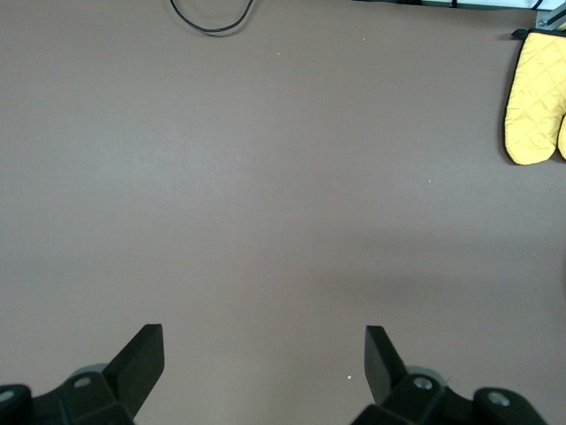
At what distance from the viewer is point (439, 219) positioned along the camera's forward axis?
624 mm

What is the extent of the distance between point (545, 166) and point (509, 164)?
0.066 m

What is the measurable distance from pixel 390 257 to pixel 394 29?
1.336 feet

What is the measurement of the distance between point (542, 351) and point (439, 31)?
622mm

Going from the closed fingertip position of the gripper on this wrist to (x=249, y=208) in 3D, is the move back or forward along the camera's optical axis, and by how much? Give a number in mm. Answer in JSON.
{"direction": "forward", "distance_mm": 452}

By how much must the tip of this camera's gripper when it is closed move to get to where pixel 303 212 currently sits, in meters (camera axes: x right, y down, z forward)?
(0.043, -0.068, 0.454)

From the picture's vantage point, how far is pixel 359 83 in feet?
1.998

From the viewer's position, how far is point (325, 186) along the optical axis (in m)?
0.617

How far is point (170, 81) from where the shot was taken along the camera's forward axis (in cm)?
60.4

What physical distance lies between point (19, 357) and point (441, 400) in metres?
0.780

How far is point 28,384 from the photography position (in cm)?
63.0

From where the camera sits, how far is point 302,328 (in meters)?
0.631

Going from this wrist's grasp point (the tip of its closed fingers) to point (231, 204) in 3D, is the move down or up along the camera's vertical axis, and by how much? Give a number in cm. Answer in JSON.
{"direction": "up", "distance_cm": 8.4}

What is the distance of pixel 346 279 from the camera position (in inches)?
24.68

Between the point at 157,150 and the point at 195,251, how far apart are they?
191mm

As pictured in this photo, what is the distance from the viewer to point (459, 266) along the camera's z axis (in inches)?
24.80

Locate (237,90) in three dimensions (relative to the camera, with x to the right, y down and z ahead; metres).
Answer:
(-0.086, -0.222, 0.606)

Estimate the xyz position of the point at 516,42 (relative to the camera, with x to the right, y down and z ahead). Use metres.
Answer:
(0.414, -0.311, 0.610)

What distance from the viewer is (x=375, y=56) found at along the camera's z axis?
0.607 metres

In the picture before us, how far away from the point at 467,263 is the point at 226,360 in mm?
480

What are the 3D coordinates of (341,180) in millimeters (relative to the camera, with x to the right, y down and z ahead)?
(101, -65, 617)

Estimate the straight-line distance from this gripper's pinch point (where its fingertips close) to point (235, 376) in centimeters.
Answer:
53.3
